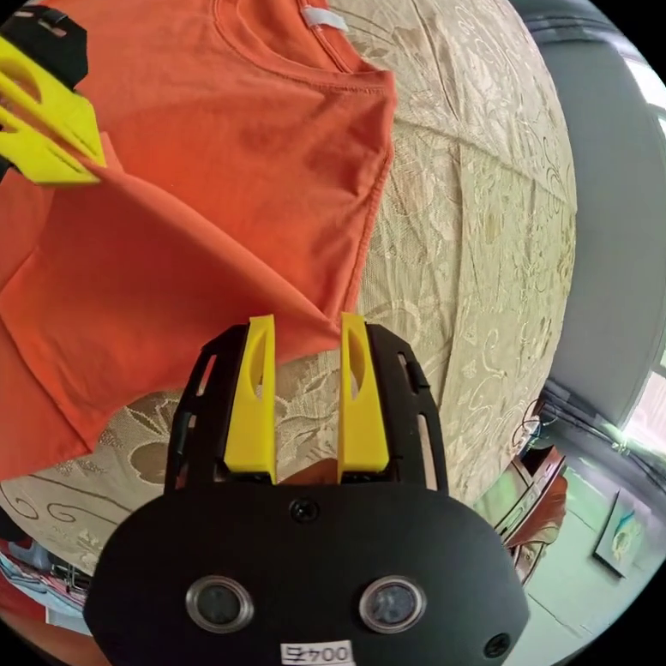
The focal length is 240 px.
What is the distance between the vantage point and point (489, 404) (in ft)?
1.725

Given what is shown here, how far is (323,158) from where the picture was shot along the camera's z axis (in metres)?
0.196

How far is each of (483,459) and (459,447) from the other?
291 mm

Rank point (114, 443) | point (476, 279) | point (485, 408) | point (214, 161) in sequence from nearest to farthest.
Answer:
point (214, 161), point (114, 443), point (476, 279), point (485, 408)

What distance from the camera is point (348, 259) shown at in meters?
0.239

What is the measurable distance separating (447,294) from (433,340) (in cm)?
7.2

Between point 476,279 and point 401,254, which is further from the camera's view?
point 476,279

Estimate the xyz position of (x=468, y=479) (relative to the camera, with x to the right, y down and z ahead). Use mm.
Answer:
(495, 519, 688)

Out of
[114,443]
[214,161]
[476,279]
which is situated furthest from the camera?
[476,279]

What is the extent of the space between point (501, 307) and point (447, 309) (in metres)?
0.185

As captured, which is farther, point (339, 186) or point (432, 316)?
point (432, 316)

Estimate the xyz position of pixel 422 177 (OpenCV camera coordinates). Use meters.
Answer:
(0.118, -0.197, 0.256)

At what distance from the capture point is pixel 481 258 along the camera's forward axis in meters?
0.344

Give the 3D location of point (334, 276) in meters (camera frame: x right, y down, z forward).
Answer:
(0.002, -0.058, 0.241)

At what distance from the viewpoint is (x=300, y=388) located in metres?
0.301

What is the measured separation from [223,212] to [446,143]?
0.312 m

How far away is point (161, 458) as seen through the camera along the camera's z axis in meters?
0.233

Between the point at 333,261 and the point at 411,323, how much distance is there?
0.147m

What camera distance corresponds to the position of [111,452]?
19.8 centimetres

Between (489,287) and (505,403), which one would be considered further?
(505,403)

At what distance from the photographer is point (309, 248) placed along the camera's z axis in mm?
226

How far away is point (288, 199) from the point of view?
199 millimetres

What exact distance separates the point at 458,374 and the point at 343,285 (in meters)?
0.299
